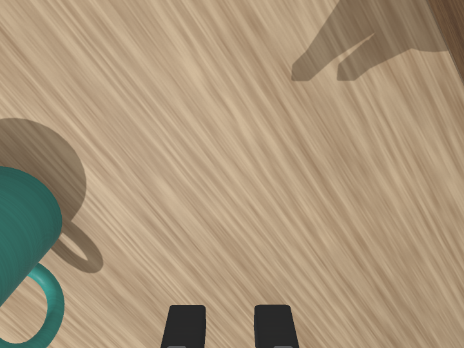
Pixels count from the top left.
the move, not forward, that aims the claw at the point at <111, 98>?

left 7.3 cm and up 3.6 cm

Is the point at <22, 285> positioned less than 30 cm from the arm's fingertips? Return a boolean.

true

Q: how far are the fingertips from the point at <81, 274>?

20.1 cm

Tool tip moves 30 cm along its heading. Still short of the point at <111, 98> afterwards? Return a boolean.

false

